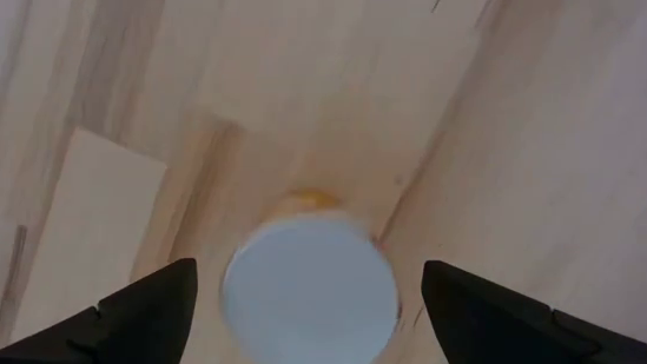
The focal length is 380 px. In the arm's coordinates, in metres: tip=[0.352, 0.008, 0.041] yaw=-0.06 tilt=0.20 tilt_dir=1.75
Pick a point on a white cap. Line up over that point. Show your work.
White cap: at (310, 297)
Going straight down, the gripper lands at: (316, 280)
Offset right in the image ≈ -0.002 m
Offset up in the image ≈ 0.001 m
Image right, in the arm's axes = (cos(yaw), sin(yaw)) = (cos(-0.06), sin(-0.06)) = (0.998, -0.060)
Image up, in the arm's axes = (-sin(yaw), cos(yaw)) = (0.060, 0.998)
Move = offset right × image right + offset up × image up = -0.002 × (0.998, -0.060) + 0.001 × (0.060, 0.998) = (-0.002, 0.001) m
Target = tip + move = (0.352, 0.008) + (-0.002, 0.001) = (0.350, 0.009) m
Length of the move = √((-0.002)² + 0.001²) = 0.002 m
Lined up already (within 0.02 m)? 0.002 < 0.02, so yes
